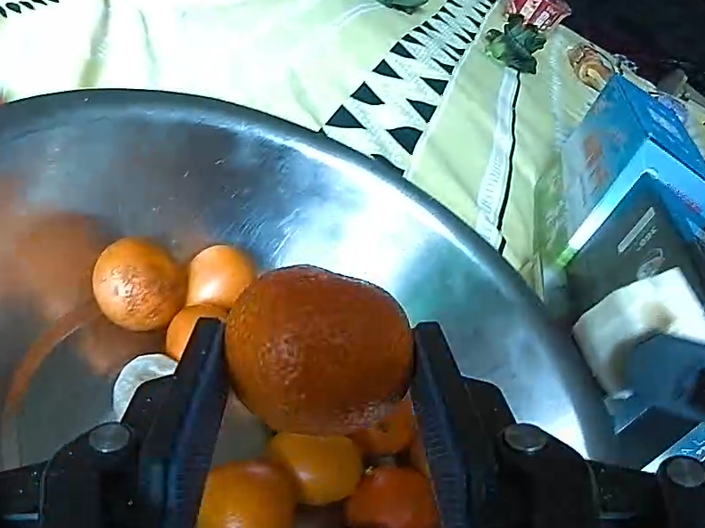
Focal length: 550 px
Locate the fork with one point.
I can't see the fork here.

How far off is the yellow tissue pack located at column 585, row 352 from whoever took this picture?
I can't answer that: there isn't a yellow tissue pack in the photo.

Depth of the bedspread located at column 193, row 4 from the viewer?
55.3 cm

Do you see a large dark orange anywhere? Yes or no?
yes

